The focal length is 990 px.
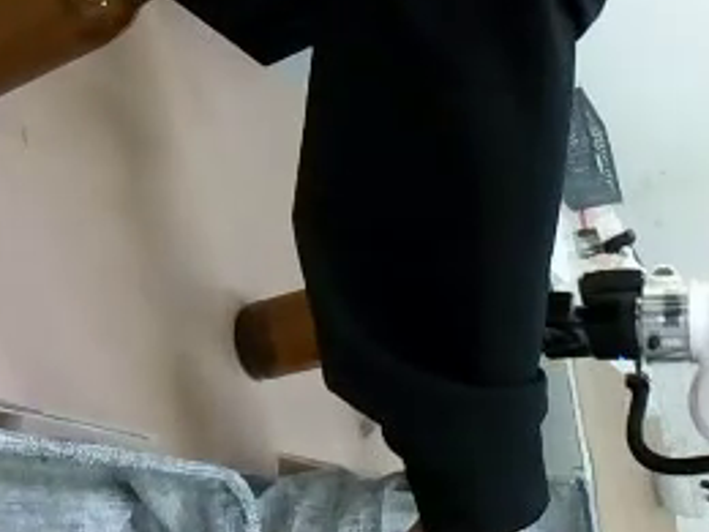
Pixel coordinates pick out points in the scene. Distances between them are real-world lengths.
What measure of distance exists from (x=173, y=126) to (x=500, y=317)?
0.274m

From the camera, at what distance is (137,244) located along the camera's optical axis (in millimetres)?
580

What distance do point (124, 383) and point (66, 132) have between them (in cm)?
14.6

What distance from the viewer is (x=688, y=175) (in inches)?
144.78

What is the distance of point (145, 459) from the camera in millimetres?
414

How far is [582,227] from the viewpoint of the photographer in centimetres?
231.8

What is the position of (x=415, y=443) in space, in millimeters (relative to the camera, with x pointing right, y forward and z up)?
(33, 519, -94)

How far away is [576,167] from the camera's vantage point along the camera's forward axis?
7.170ft

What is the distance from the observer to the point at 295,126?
32.53 inches

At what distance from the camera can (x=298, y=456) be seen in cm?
68.7

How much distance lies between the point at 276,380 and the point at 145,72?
0.231 m

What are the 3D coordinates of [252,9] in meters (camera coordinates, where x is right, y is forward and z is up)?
(-0.078, 0.761, 0.203)

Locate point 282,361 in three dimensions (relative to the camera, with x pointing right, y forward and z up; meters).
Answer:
(-0.048, 0.659, -0.064)

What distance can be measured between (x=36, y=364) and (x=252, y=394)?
0.671 feet

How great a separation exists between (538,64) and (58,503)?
1.027 feet

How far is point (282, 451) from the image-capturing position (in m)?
0.669

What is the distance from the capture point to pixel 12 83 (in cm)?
43.6
